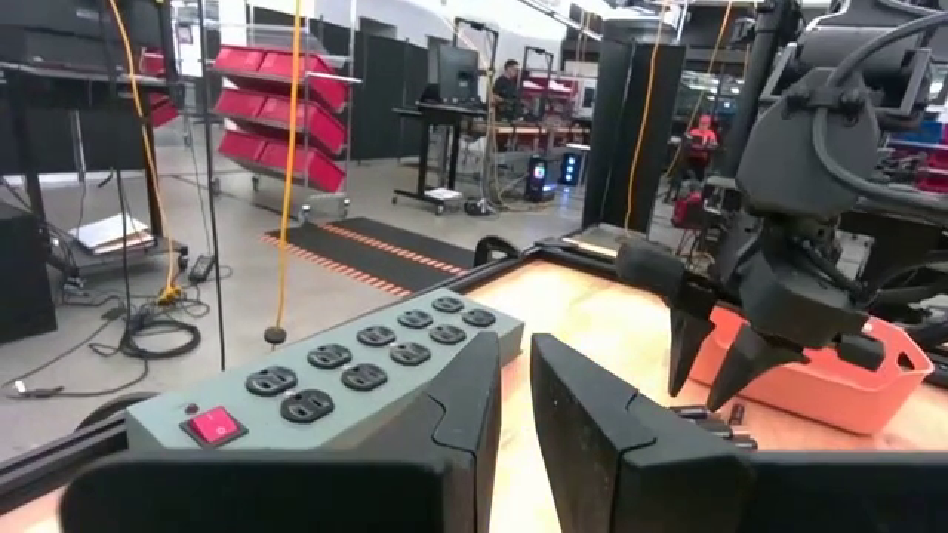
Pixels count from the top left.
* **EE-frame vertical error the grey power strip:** Down by 13.2 cm
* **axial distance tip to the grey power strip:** 17.0 cm
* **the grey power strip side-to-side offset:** Left by 12.9 cm
